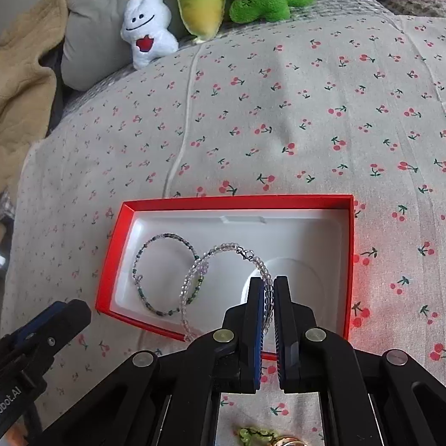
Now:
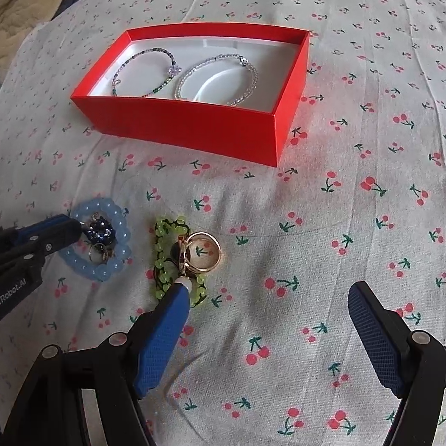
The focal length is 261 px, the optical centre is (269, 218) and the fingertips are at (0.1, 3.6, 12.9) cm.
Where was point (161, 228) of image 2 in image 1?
[246, 437]
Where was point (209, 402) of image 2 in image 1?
out of view
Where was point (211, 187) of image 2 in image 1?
[285, 395]
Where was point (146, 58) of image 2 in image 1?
[161, 245]
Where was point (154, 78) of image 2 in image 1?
[177, 268]
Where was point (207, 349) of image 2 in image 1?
out of view
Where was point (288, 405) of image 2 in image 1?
out of view
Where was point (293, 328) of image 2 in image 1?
out of view
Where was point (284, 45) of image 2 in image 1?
[325, 214]
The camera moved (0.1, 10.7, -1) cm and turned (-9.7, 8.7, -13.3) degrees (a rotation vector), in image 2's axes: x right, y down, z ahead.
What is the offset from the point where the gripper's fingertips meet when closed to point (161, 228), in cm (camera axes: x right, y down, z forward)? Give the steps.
In image 1: (246, 437)
Lens distortion: too large to triangulate
Depth ≈ 15.6 cm
Right of the camera ≈ -6.9 cm
Down from the camera ≈ 0.7 cm
Offset = (right, down, depth) − fingertips = (-6.9, 0.7, 15.6) − (0.1, 3.6, 12.9) = (-7.0, -2.9, 2.7) cm
Would the fingertips close on that exact spot? no
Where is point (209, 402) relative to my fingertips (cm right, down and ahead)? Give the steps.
In image 1: out of view, so can't triangulate
Depth ≈ 11.5 cm
Right of the camera ≈ -3.3 cm
Down from the camera ≈ 10.1 cm
Offset = (right, down, depth) − fingertips = (-3.3, 10.1, 11.5) − (0.1, 3.6, 12.9) = (-3.4, 6.5, -1.4) cm
Would the fingertips close on that exact spot? no
